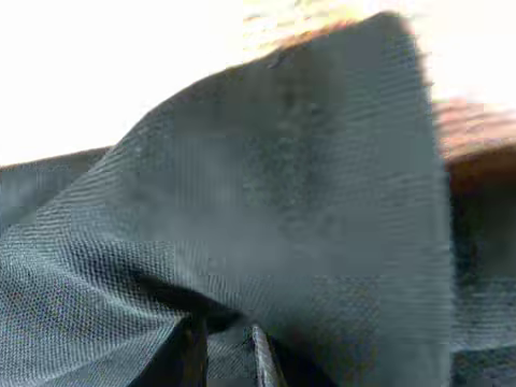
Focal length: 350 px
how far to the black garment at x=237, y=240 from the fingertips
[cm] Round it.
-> 2 centimetres.
